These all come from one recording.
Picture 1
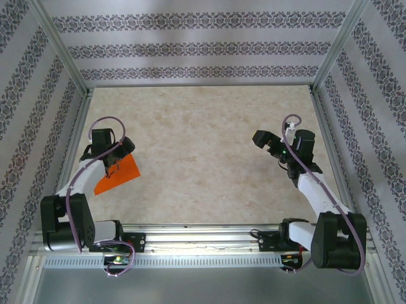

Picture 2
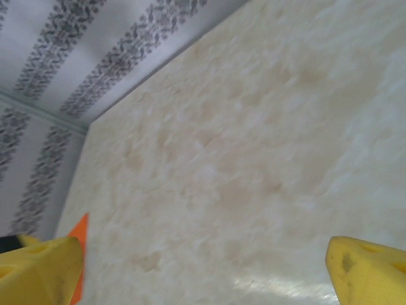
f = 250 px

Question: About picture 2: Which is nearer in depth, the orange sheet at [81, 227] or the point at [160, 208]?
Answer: the point at [160, 208]

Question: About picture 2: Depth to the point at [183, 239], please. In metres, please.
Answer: 0.334 metres

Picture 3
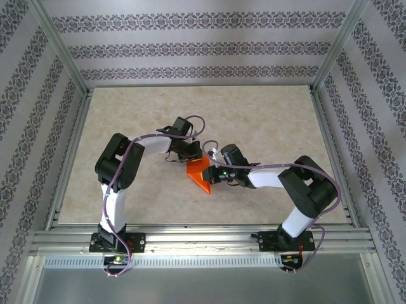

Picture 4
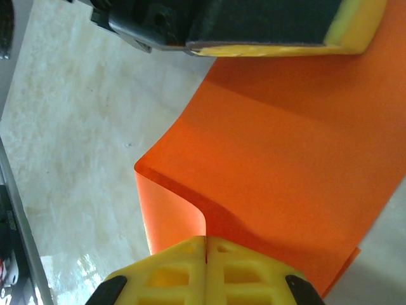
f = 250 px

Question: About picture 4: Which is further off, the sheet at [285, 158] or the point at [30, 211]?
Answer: the point at [30, 211]

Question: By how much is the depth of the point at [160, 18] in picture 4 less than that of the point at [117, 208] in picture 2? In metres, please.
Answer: 0.433 metres

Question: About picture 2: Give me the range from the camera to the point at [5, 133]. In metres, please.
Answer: 0.756 metres

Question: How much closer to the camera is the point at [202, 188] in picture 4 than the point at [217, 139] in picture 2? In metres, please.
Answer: 0.227 metres

